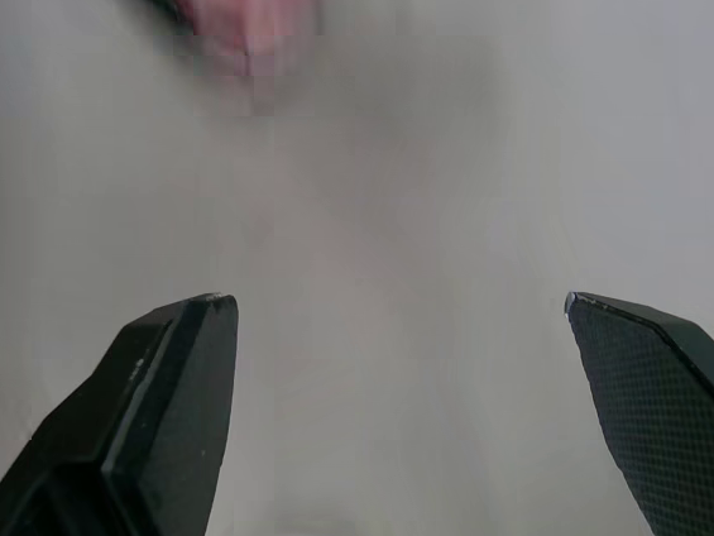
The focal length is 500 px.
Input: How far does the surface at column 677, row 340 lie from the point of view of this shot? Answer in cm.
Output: 7.1 centimetres from the camera.
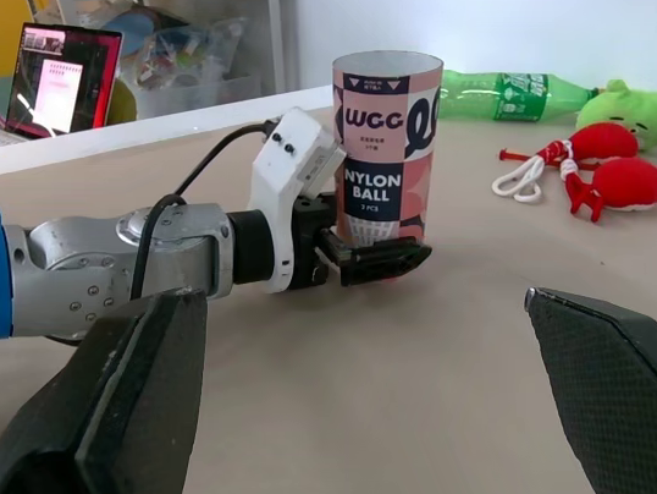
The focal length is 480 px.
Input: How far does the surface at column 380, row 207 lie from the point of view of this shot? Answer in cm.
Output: 32.6 centimetres from the camera.
